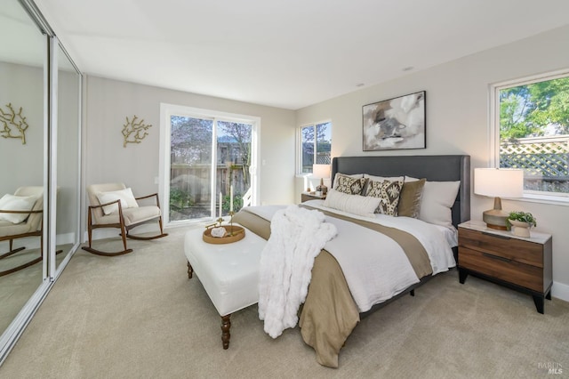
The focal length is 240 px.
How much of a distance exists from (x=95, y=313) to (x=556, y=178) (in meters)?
4.37

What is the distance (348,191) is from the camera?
324 centimetres

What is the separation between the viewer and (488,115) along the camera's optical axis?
2.66 m

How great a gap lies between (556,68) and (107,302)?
464 centimetres

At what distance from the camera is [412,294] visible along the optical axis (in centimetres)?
221

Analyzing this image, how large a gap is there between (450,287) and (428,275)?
0.50m

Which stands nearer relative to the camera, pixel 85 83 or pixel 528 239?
pixel 528 239

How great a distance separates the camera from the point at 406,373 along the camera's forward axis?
1381 millimetres

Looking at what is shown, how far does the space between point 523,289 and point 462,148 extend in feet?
5.24

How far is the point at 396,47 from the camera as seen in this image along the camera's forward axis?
2.64 meters

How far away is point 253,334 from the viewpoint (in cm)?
169

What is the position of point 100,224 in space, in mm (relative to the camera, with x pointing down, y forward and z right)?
(460, 3094, -2404)

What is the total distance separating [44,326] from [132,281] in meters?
0.73

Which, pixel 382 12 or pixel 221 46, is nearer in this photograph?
pixel 382 12

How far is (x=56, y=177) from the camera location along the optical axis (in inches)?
96.7

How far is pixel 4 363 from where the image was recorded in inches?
56.0

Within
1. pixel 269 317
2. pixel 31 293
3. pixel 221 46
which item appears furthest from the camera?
pixel 221 46

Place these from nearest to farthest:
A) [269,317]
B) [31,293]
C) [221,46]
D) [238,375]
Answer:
[238,375] < [269,317] < [31,293] < [221,46]

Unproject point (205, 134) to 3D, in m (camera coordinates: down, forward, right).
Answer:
(-1.09, 4.71, -1.57)

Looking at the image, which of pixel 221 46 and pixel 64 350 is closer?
pixel 64 350

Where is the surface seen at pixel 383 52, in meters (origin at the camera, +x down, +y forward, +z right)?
(-1.60, 2.75, 1.15)

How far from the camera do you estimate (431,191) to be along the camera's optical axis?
2758 mm

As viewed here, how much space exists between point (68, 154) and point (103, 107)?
111 centimetres
